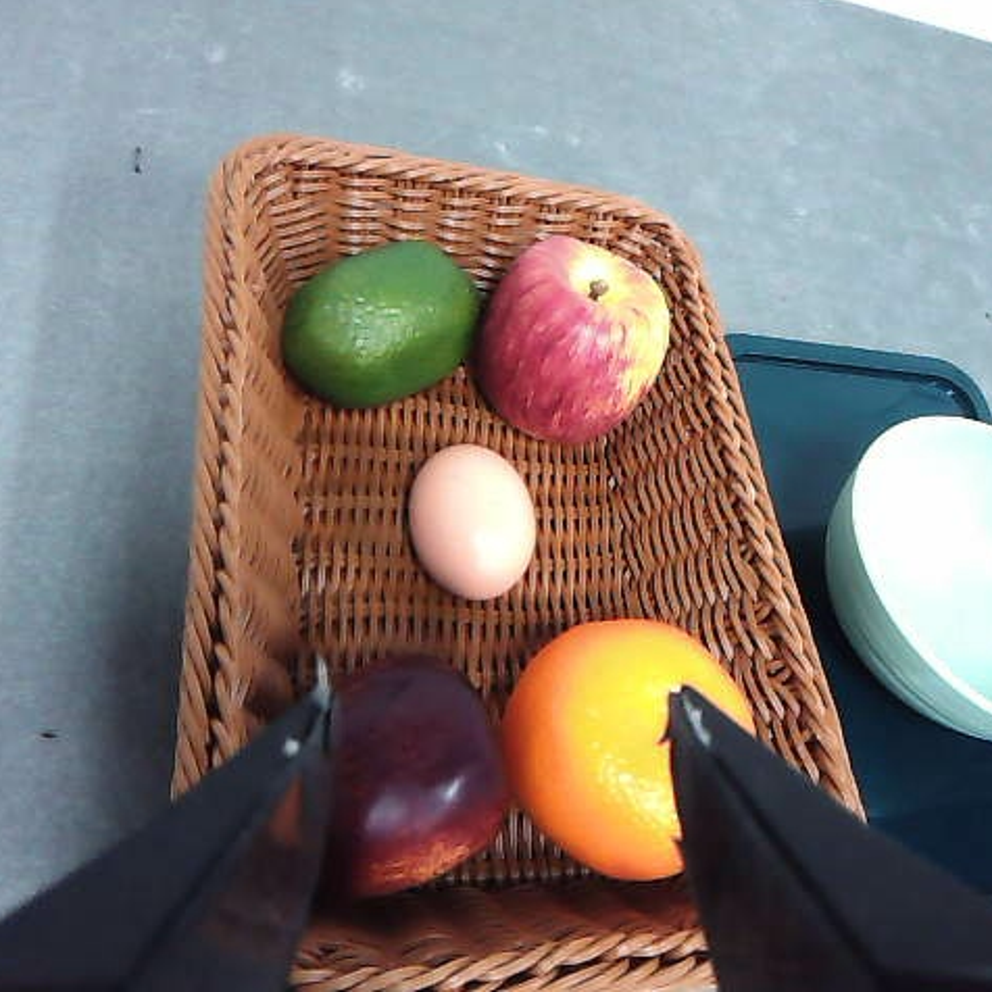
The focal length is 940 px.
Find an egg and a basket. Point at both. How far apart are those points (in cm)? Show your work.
Egg: pixel (469, 511), depth ≈ 32.2 cm
Basket: pixel (655, 513), depth ≈ 37.2 cm
Gap across the image ≈ 7.1 cm
Depth gap = 37.2 - 32.2 = 5.0 cm
Distance = sqrt(gap across the image^2 + depth gap^2) = sqrt(7.1^2 + 5.0^2) = 8.7 cm
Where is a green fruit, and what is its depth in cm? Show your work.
Pixel: (382, 326)
Edge pixels: (284, 357), (476, 293)
Apparent span = sqrt((476 - 284)^2 + (357 - 293)^2) = 202 px
Actual span ≈ 7.6 cm
Distance from the camera = focal length * actual span / apparent span = 940 * 7.6 / 202 = 35.4 cm
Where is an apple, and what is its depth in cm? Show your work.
Pixel: (576, 330)
Edge pixels: (527, 429), (615, 254)
Apparent span = sqrt((615 - 527)^2 + (429 - 254)^2) = 196 px
Actual span ≈ 7.5 cm
Distance from the camera = focal length * actual span / apparent span = 940 * 7.5 / 196 = 36.0 cm
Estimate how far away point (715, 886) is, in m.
0.106
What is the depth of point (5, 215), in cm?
38.0
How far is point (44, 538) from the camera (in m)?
0.320
